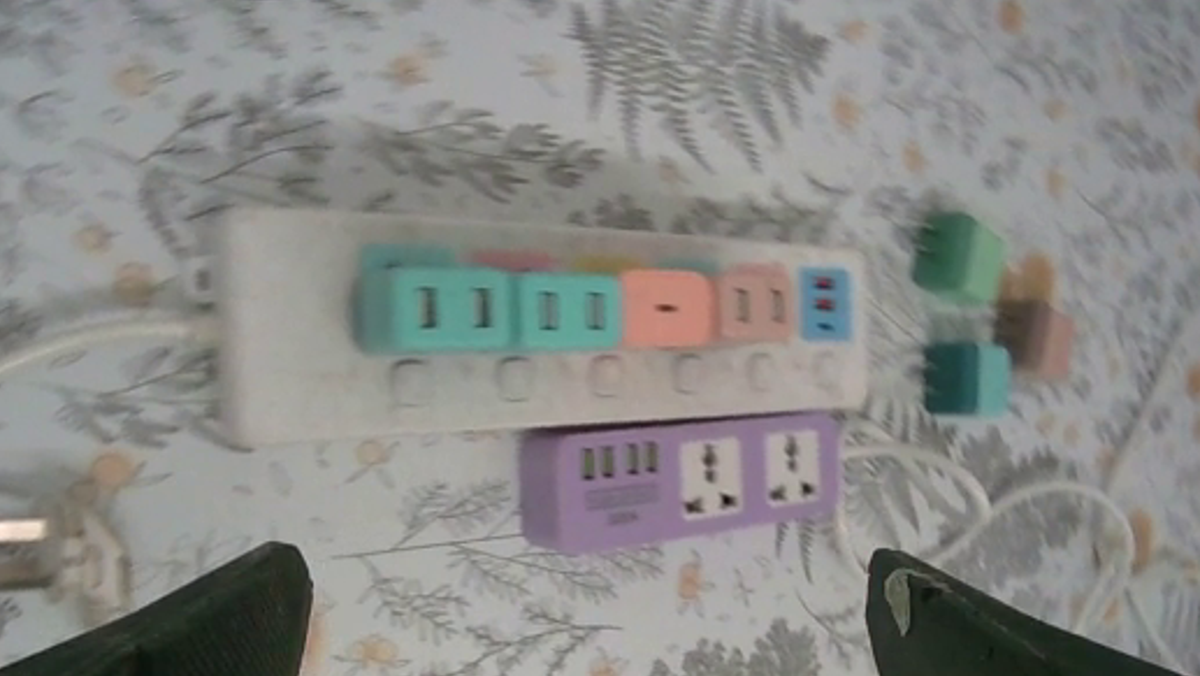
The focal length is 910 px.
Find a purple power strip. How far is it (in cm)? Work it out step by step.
Position in the image: (678, 479)
Opposite edges: (675, 423), (683, 537)
Size in the image = √((683 - 675)² + (537 - 423)²) = 114 px
Physical size ≈ 4.9 cm
Distance from the camera = focal length × physical size / size in the image = 910 × 4.9 / 114 = 39.1 cm
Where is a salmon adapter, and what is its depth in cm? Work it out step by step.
Position in the image: (667, 310)
Opposite edges: (668, 270), (668, 347)
Size in the image = 347 - 270 = 77 px
Physical size ≈ 2.8 cm
Distance from the camera = focal length × physical size / size in the image = 910 × 2.8 / 77 = 33.1 cm
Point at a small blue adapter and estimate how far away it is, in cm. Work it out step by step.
Position in the image: (825, 303)
Opposite edges: (826, 268), (826, 340)
Size in the image = 340 - 268 = 72 px
Physical size ≈ 3.4 cm
Distance from the camera = focal length × physical size / size in the image = 910 × 3.4 / 72 = 43.0 cm
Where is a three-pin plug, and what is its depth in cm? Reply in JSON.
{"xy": [40, 549], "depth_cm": 28.5}
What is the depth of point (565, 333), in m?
0.304
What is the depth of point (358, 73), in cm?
34.0
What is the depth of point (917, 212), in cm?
51.1
